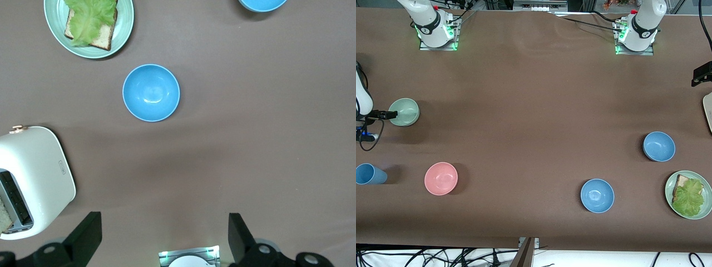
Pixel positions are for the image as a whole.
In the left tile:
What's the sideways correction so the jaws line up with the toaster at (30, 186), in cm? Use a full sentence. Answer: Compared with the fingertips, the toaster at (30, 186) sits off to the side by 30.5cm to the left.
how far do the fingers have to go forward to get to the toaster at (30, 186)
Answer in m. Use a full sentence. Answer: Along the tool axis, the toaster at (30, 186) sits beyond the tool tip by 0.281m.
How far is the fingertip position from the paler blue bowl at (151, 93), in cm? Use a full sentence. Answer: Distance from the claw tips to the paler blue bowl at (151, 93) is estimated at 42.7cm.
